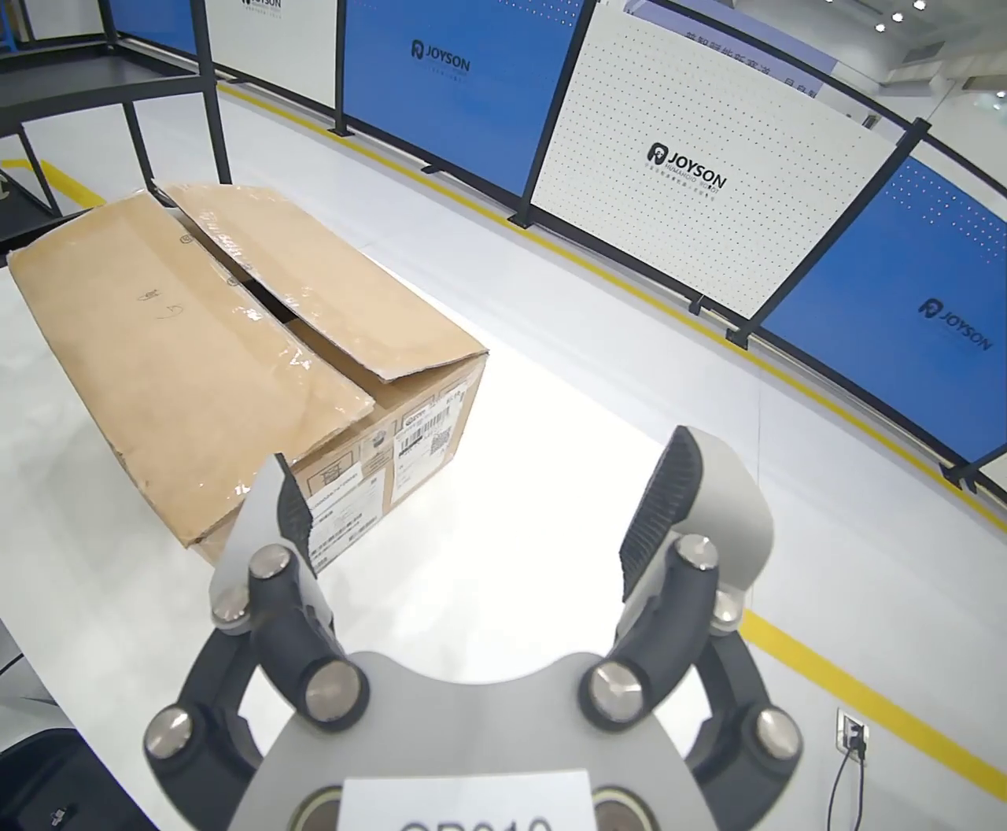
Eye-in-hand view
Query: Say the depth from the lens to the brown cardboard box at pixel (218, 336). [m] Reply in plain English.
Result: Relative to the camera, the brown cardboard box at pixel (218, 336) sits at a depth of 0.252 m.
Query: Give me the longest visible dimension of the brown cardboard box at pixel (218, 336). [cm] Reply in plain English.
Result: Tip to tip, the brown cardboard box at pixel (218, 336) measures about 36.1 cm.
